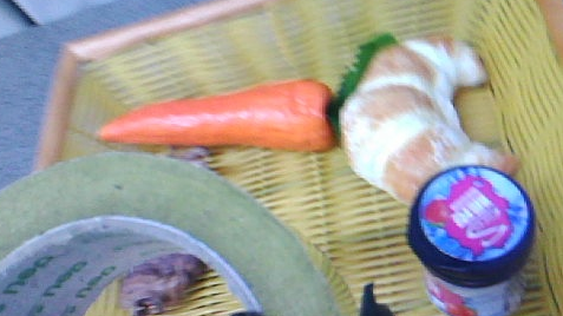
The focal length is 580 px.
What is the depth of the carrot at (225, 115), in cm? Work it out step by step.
True size ~ 12.2 cm
Edge pixels: (123, 115), (328, 115)
Size in the image = 328 - 123 = 205 px
Distance from the camera = focal length * true size / size in the image = 580 * 12.2 / 205 = 34.5 cm
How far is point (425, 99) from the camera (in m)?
0.280
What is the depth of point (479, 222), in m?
0.219
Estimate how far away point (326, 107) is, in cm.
31.5
